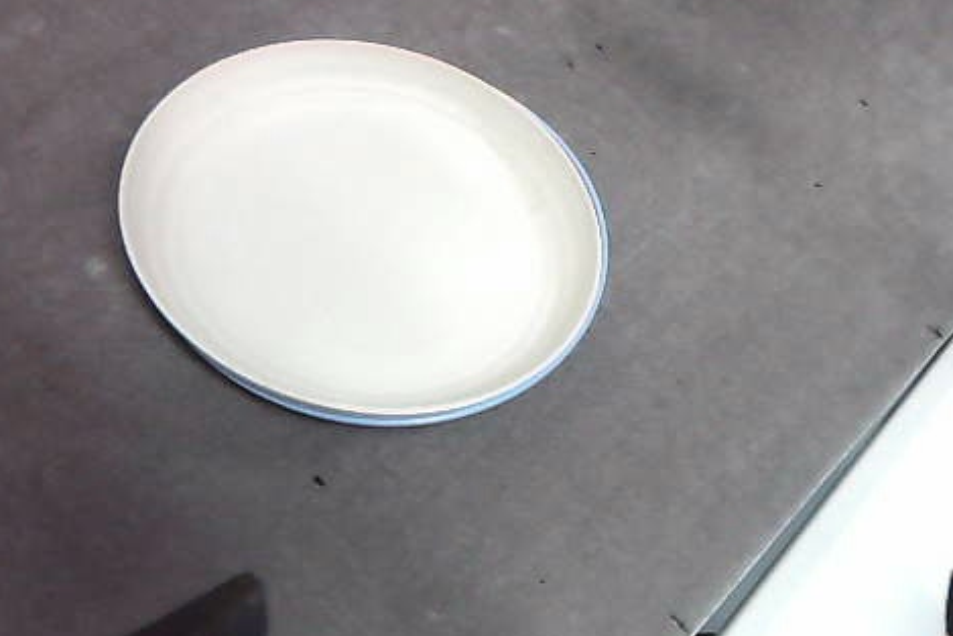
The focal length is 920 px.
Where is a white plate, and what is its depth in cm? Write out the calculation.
Position in the image: (366, 234)
Endpoints: (129, 155), (594, 310)
Size in the image = √((594 − 129)² + (310 − 155)²) = 490 px
Real size ≈ 21.4 cm
Depth = focal length × real size / size in the image = 920 × 21.4 / 490 = 40.2 cm
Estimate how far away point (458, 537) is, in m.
0.377
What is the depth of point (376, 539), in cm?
36.8
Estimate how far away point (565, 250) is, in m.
0.446
